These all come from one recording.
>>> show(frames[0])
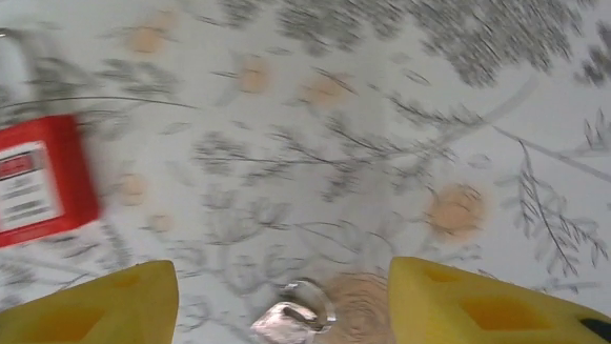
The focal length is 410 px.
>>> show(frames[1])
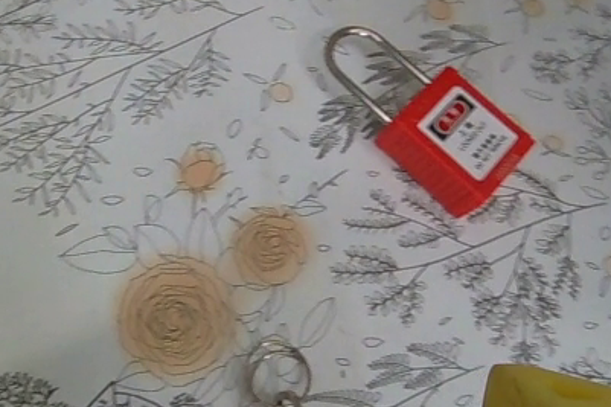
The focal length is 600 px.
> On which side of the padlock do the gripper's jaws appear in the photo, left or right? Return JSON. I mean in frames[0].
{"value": "right"}
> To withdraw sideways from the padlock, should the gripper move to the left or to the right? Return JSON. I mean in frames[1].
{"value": "left"}
